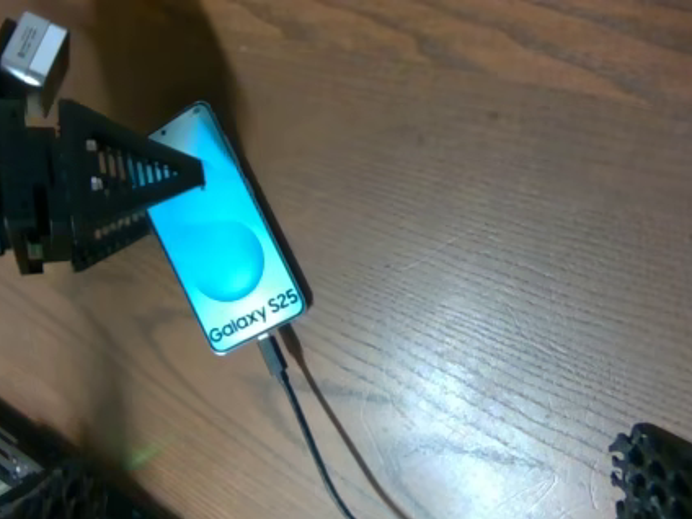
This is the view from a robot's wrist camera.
Prompt: Do we move right or left to line up with the phone?
Response: Left

Prompt: fingertips to the phone, forward component along the tool axis only in inches? A rough figure will do.
Response: 9 in

